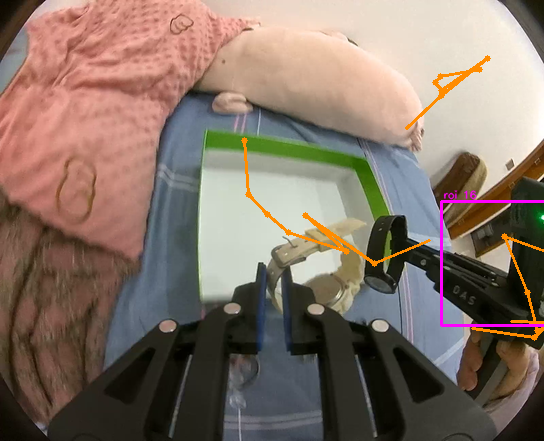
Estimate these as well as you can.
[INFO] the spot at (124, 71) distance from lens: 17.6 centimeters
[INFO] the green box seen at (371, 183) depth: 33.1 centimeters
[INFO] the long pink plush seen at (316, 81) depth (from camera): 35.9 centimeters
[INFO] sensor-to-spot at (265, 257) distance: 27.5 centimeters
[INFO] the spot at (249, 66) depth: 33.9 centimeters
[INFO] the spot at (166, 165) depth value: 27.7 centimeters
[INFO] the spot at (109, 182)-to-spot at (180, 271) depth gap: 7.3 centimeters
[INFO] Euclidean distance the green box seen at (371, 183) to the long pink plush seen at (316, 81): 23.6 centimeters
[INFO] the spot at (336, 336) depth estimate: 6.3 centimeters
